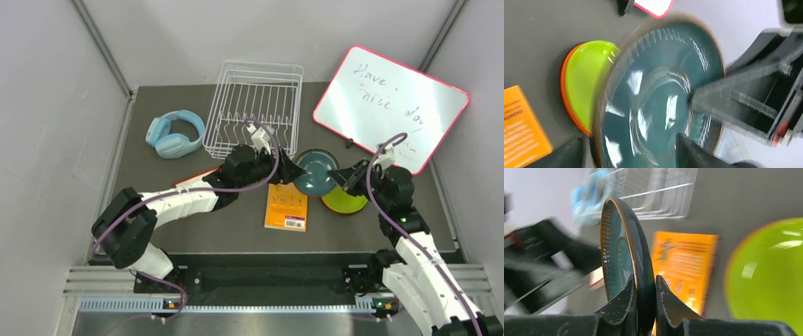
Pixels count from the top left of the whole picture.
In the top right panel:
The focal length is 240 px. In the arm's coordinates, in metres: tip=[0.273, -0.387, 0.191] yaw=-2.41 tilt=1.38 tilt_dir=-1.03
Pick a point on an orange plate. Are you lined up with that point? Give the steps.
Orange plate: pixel (565, 82)
Where the gripper would land, going straight down: (615, 143)
Error right in the image ≈ 0.025 m (measured parallel to the ground, though from here the point appears left of the landing spot)
Error up in the image ≈ 0.109 m
Image right, in the arm's axes = (cos(yaw), sin(yaw)) = (cos(-2.41), sin(-2.41)) = (-0.744, -0.668)
Image up, in the arm's axes = (-sin(yaw), cos(yaw)) = (0.668, -0.744)
Move = error right · image right + error up · image up = 0.025 · (-0.744, -0.668) + 0.109 · (0.668, -0.744) = (0.054, -0.098) m
Goal = tip + move = (0.273, -0.387) + (0.054, -0.098) = (0.327, -0.485) m
Distance to move = √(0.054² + (-0.098)²) = 0.112 m
Lined up (within 0.02 m)? 0.112 ≥ 0.02, so no
